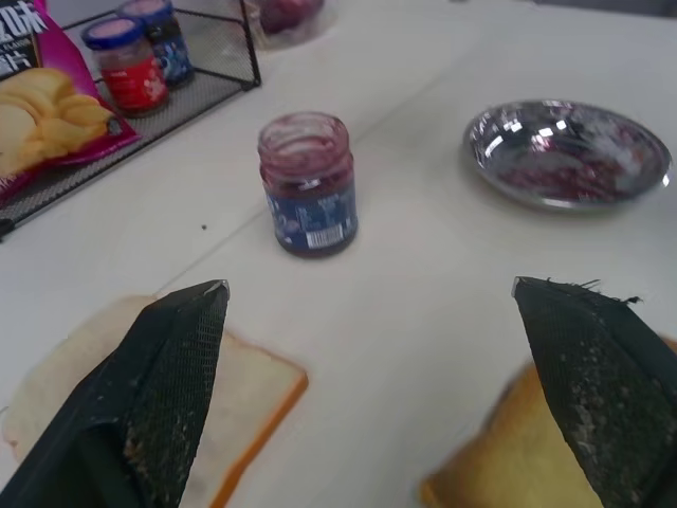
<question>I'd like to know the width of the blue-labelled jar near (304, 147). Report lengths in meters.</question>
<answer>Something like 0.053 m.</answer>
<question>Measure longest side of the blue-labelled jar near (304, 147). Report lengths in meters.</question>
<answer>About 0.089 m, I think.</answer>
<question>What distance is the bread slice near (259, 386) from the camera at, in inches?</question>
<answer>Estimated at 8.3 in.</answer>
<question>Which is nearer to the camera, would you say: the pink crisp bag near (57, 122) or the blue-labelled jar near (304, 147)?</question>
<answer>The closer one is the blue-labelled jar.</answer>
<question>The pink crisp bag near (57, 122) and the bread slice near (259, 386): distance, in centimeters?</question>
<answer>28.5 cm</answer>
